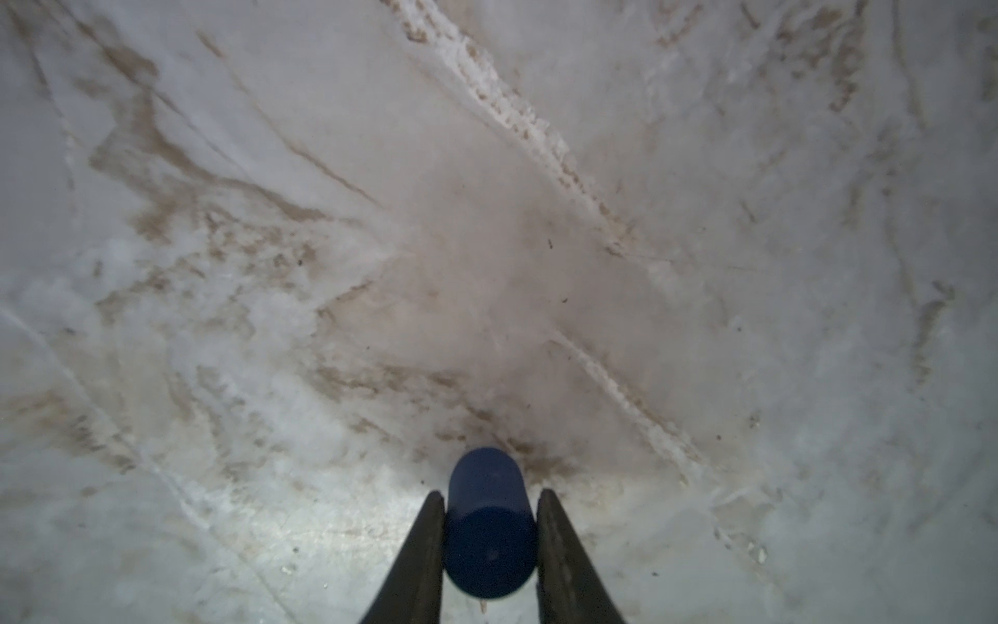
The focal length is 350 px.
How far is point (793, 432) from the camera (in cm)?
12.0
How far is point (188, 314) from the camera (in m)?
0.10
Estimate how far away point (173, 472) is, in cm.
10.2
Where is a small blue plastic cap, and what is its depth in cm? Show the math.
Position in the image: (490, 529)
Edges: (446, 521), (536, 526)
Apparent span = √((536 - 446)² + (526 - 521)²) = 90 px
Real span ≈ 2.1 cm
Distance = focal length × real span / apparent span = 350 × 2.1 / 90 = 8.2 cm
